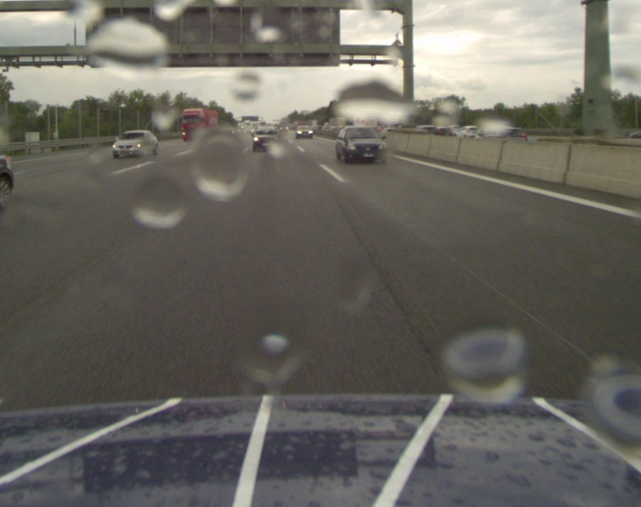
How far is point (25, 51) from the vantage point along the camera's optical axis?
30619mm

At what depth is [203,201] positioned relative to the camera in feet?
38.2

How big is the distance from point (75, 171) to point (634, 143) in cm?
1855

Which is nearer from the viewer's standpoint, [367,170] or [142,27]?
[367,170]

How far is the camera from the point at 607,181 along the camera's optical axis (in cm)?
1107

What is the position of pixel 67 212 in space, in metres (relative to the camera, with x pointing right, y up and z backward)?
(-5.16, 0.78, -10.32)

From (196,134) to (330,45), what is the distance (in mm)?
32009

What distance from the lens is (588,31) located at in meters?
14.7

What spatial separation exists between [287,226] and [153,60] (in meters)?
28.7

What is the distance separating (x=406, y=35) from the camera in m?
33.1

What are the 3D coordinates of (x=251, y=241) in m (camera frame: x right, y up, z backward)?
(-1.03, 0.18, -7.61)

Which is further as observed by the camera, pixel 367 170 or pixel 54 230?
pixel 367 170

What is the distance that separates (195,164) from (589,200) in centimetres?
1557

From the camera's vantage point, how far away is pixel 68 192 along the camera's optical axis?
527 inches

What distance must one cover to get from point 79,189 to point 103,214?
457cm

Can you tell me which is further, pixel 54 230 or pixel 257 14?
pixel 257 14

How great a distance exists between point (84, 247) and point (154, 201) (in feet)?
15.0

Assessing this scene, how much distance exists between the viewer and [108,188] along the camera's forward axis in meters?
14.2

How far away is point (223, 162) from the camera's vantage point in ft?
73.8

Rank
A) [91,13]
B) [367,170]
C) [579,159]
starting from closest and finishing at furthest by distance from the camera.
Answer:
1. [579,159]
2. [367,170]
3. [91,13]

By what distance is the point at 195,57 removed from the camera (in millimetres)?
32572

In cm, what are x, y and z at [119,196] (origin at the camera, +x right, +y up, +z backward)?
(-489, 132, -1231)

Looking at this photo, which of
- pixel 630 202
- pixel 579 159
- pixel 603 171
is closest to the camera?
pixel 630 202
